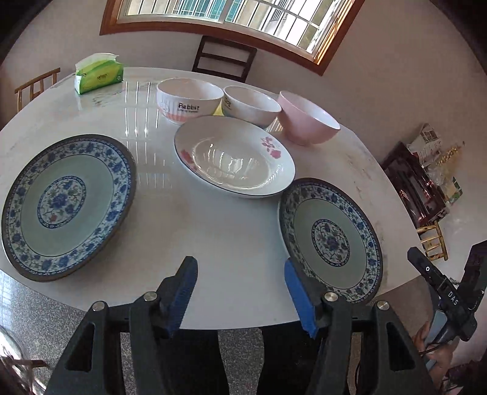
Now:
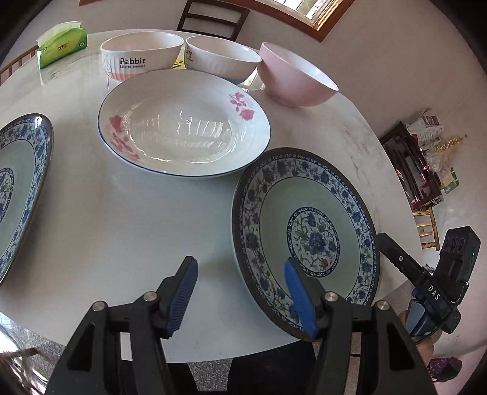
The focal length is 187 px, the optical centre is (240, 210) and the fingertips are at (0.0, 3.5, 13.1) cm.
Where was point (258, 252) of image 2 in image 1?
[295, 246]
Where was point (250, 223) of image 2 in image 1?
[289, 227]
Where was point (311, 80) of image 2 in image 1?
[320, 123]
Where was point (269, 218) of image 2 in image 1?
[299, 225]
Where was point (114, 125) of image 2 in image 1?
[185, 157]
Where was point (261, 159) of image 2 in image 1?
[291, 186]
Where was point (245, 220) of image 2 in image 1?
[286, 225]
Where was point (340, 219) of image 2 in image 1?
[348, 227]
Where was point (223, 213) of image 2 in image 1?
[269, 222]
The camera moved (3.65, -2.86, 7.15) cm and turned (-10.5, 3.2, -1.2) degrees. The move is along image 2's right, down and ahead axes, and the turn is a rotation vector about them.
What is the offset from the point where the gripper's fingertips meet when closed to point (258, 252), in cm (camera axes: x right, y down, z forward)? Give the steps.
Same point in image 1: (295, 246)
Lens distortion: small
Without the rotation = (295, 246) rotated by (10.5, -3.2, 1.2) degrees = (283, 212)
Disparity in y = 212 - 252 = -40 px
Pixels from centre = 212 - 210 = 2 px
Depth = (focal length * move down - pixels from centre * move ahead) / disparity = (187 * (-2.86) - 2 * 7.15) / (-40) = (-534.82 - 14.3) / (-40) = -549.12 / (-40) = 13.7 cm
Right of the camera = (x - centre x) * depth / focal length = (258 - 240) * 13.7 / 187 = 1.3 cm
Down from the camera = (y - centre y) * depth / focal length = (252 - 210) * 13.7 / 187 = 3.1 cm
From the fingertips = (right, down, depth) - fingertips = (1.3, 3.1, 13.7) - (0.0, 3.5, 13.1) = (1.3, -0.4, 0.6) cm
Between the fingers? maybe
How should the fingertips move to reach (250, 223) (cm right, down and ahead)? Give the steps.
Same point in image 1: (289, 227)
Lens distortion: small
Without the rotation = (289, 227) rotated by (10.5, -3.2, 1.2) degrees = (278, 194)
Disparity in y = 194 - 223 = -29 px
Pixels from centre = 194 - 210 = -16 px
Depth = (focal length * move down - pixels from centre * move ahead) / disparity = (187 * (-2.86) - (-16) * 7.15) / (-29) = (-534.82 - (-114.4)) / (-29) = -420.42 / (-29) = 14.5 cm
Right of the camera = (x - centre x) * depth / focal length = (250 - 240) * 14.5 / 187 = 0.8 cm
Down from the camera = (y - centre y) * depth / focal length = (223 - 210) * 14.5 / 187 = 1.0 cm
From the fingertips = (right, down, depth) - fingertips = (0.8, 1.0, 14.5) - (0.0, 3.5, 13.1) = (0.8, -2.5, 1.4) cm
Between the fingers? no
